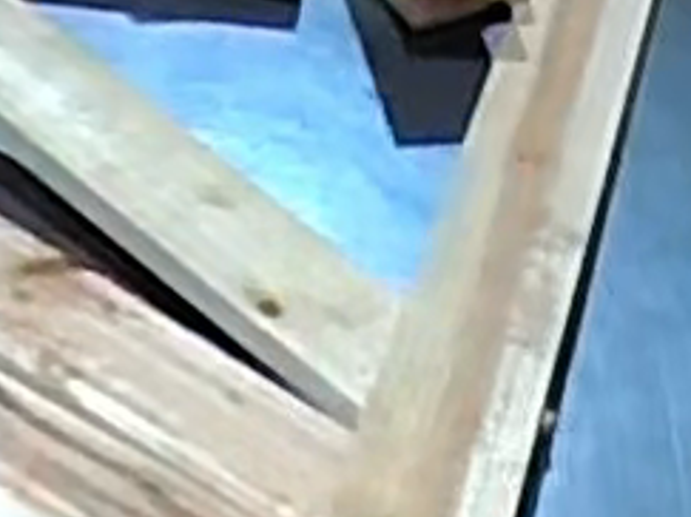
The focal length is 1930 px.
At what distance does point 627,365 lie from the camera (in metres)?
0.79

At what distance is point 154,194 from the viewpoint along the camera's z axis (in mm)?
753

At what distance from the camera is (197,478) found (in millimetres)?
659

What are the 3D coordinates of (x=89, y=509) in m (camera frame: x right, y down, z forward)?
(-0.084, 0.083, 0.632)

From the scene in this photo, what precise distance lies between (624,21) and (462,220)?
0.613ft

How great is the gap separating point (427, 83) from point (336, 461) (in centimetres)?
28.6

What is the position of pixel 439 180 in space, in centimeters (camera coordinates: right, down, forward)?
(3.9, -3.3, 83.5)

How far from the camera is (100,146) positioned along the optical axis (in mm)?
766

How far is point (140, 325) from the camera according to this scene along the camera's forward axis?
0.70 metres

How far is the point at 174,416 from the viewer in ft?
2.22

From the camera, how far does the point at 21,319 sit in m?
0.69

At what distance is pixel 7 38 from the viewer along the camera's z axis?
0.80 metres

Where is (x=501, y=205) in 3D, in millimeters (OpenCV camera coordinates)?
(63, -21, 798)

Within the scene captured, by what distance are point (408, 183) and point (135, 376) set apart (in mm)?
199

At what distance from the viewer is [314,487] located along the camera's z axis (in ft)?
2.21
